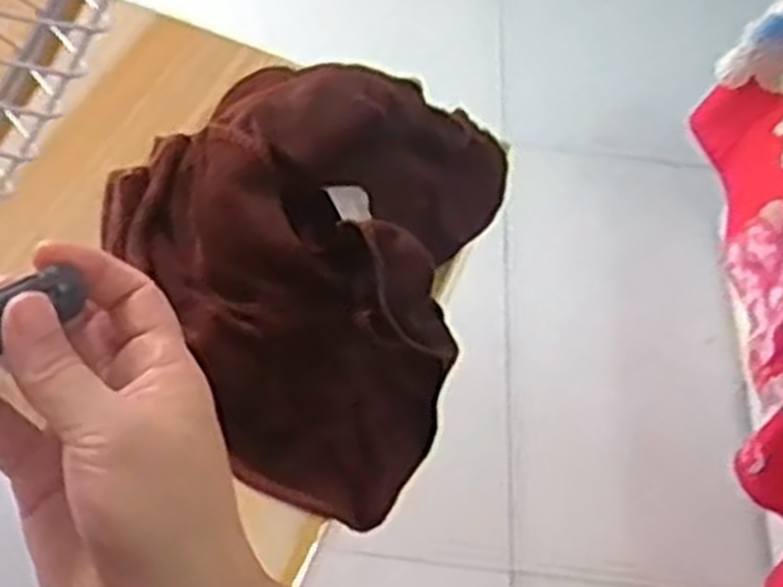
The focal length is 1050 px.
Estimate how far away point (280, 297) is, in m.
0.47
